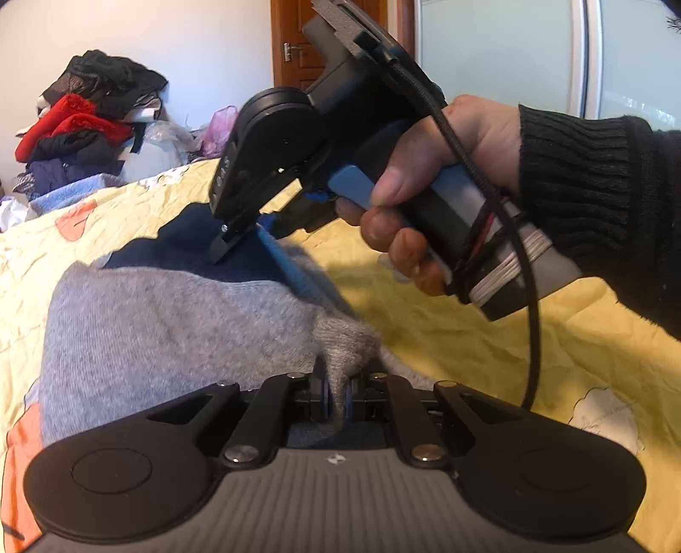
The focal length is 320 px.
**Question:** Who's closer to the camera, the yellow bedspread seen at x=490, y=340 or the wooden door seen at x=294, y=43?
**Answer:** The yellow bedspread is the nearer one.

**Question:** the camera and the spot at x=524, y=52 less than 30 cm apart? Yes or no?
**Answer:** no

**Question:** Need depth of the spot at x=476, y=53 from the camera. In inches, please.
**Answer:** 32.8 in or so.

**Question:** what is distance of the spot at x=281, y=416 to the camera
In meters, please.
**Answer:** Its depth is about 0.077 m.

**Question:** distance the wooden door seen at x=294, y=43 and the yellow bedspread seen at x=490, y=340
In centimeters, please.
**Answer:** 236.2 cm or so.

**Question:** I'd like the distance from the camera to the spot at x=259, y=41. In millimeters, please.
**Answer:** 1694 mm.

